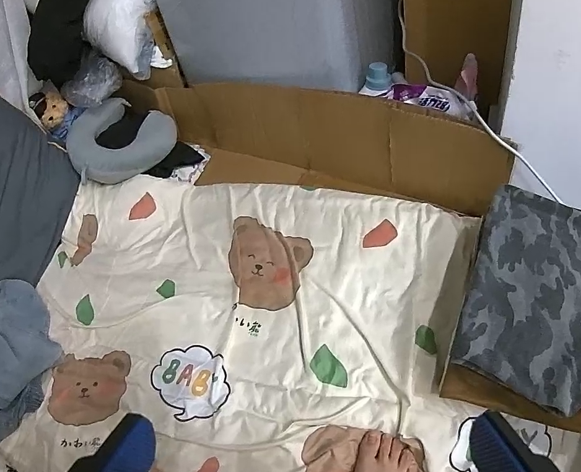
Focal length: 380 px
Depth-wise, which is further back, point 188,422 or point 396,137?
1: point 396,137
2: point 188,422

1

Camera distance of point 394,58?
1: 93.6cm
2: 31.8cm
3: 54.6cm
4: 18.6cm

1

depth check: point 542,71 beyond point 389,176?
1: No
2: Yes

1

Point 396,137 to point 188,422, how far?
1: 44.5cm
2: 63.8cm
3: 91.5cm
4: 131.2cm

2

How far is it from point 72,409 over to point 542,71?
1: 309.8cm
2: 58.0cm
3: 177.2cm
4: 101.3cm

4

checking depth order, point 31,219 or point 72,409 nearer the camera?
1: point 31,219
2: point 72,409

2

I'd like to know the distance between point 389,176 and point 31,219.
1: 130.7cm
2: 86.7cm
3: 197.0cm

2

